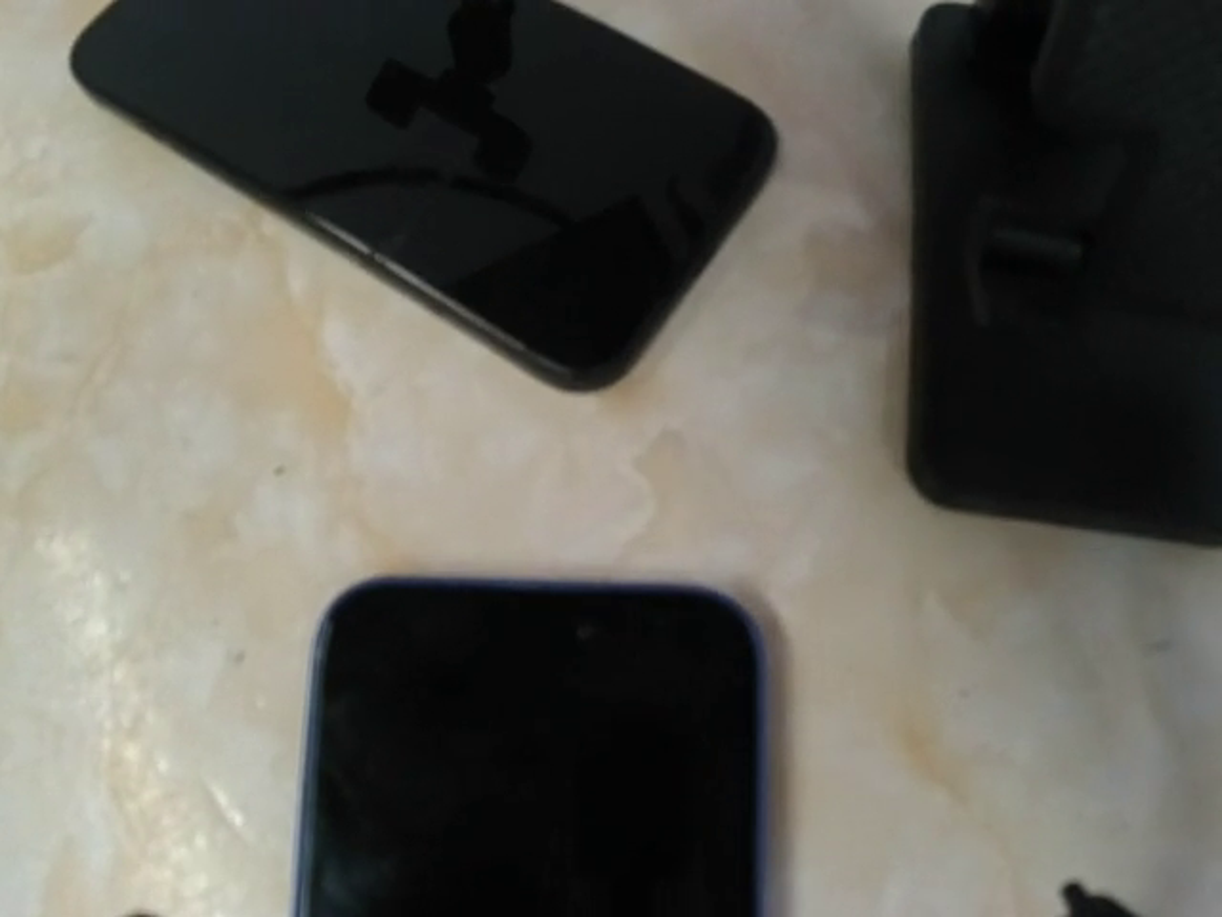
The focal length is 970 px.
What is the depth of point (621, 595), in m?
0.15
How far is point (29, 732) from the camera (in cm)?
15.3
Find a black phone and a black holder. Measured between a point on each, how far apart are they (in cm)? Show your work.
Black phone: pixel (531, 749), depth: about 14.4 cm
Black holder: pixel (1066, 115), depth: about 12.1 cm
Difference across the image: about 11.7 cm
Depth difference = 14.4 - 12.1 = 2.3 cm
Distance = sqrt(difference across the image^2 + depth difference^2) = sqrt(11.7^2 + 2.3^2) = 11.9 cm
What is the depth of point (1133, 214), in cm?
12.9
